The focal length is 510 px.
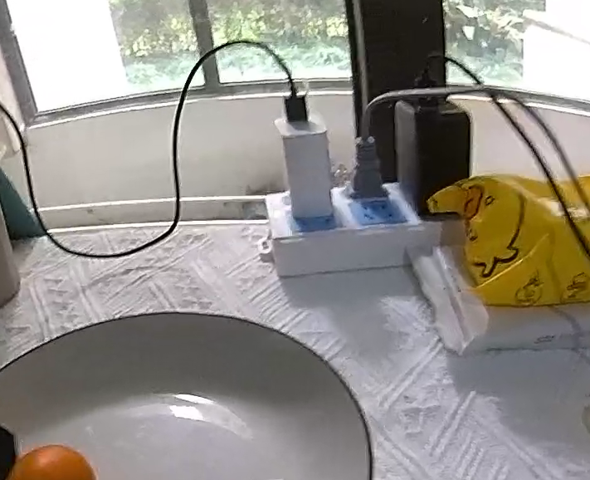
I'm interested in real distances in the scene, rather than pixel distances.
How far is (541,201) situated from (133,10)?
5.890 feet

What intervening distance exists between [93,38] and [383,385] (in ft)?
6.15

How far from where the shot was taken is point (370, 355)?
25.1 centimetres

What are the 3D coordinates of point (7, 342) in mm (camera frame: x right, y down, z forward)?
(-175, 58, 272)

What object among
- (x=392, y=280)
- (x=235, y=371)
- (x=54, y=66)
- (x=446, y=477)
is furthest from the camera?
(x=54, y=66)

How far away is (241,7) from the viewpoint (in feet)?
5.65

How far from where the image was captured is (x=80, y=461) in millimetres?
160

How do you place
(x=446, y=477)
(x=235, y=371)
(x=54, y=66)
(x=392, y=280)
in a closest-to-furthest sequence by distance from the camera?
(x=446, y=477) < (x=235, y=371) < (x=392, y=280) < (x=54, y=66)

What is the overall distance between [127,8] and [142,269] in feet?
5.50

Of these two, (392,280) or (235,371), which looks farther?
(392,280)

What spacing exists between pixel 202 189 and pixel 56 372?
1724 millimetres

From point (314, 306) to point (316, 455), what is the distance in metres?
0.12

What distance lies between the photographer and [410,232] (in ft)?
1.03

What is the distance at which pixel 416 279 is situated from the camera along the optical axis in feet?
1.01

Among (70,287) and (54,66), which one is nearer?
(70,287)

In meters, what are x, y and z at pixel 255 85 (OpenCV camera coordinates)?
(-0.118, -0.574, 1.847)

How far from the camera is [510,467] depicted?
18.7cm

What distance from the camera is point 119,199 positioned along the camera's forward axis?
6.317ft

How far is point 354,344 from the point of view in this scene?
25.9 cm

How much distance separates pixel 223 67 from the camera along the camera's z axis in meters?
1.82

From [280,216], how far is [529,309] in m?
0.17

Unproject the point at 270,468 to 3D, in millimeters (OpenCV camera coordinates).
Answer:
(-7, 89, 186)

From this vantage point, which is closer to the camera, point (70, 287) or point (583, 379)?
point (583, 379)
